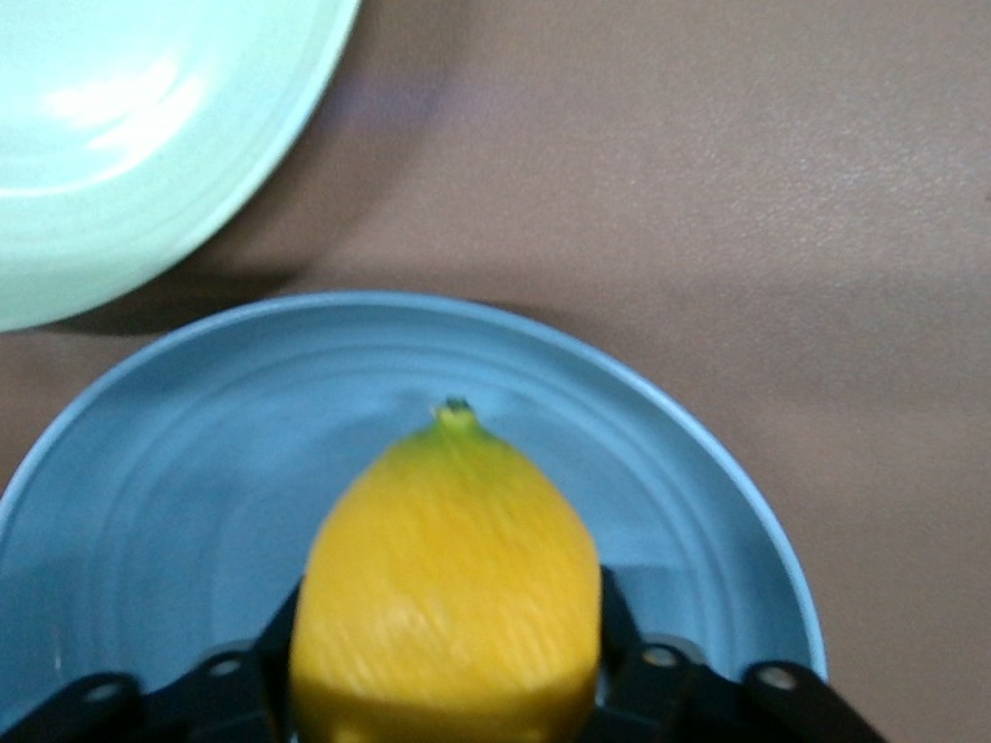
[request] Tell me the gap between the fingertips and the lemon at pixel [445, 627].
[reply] Approximately 7.3 centimeters.
